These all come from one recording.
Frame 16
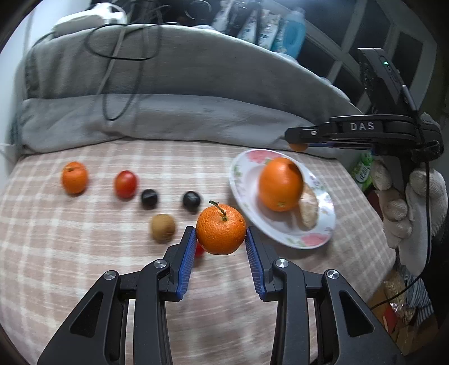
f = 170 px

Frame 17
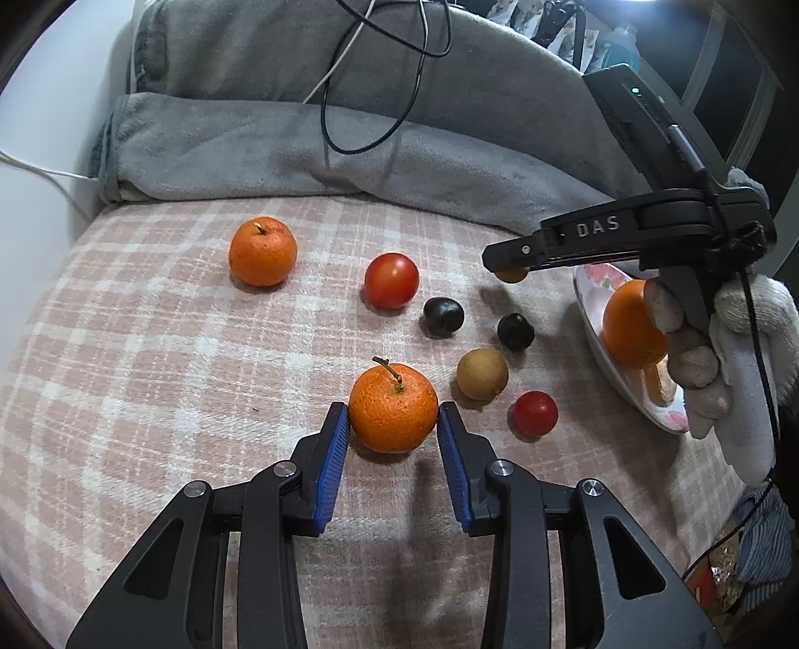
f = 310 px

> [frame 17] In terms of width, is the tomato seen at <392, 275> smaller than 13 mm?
Nope
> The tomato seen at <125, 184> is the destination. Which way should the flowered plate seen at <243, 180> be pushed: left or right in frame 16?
Left
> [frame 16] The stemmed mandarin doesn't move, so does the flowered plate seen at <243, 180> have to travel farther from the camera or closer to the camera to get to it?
Closer
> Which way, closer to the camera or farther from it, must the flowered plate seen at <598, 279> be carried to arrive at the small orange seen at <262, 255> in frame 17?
Closer
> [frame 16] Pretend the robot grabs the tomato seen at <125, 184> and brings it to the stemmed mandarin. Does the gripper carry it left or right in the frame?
Right
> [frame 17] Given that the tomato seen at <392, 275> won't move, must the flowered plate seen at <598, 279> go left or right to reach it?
Left
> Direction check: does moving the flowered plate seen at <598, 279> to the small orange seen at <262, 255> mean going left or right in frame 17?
Left
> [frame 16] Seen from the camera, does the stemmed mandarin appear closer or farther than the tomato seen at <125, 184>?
Closer
